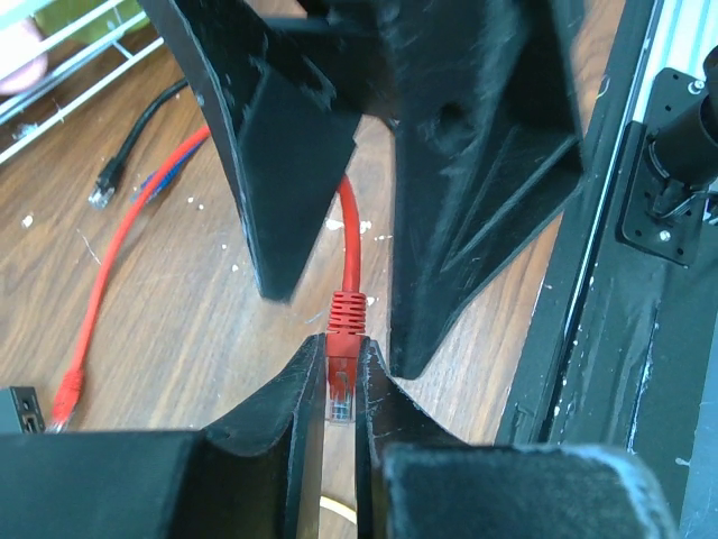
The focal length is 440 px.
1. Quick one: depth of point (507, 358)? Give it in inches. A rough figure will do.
14 in
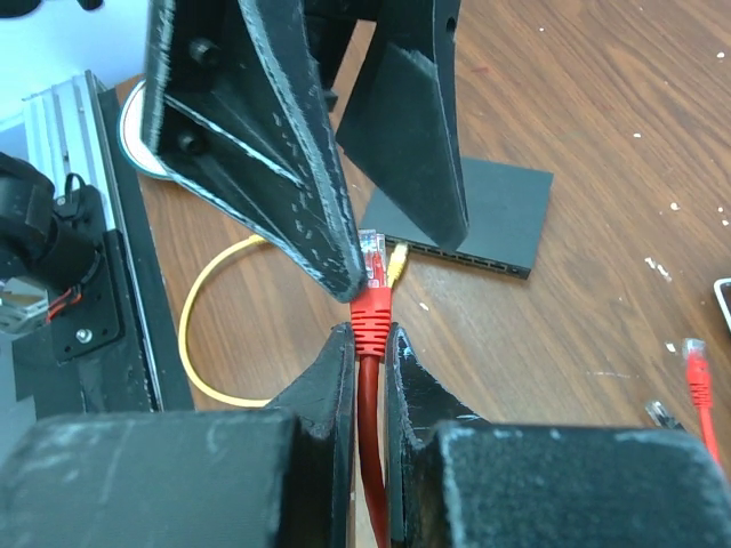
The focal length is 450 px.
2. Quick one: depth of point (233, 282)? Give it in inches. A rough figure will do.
18 in
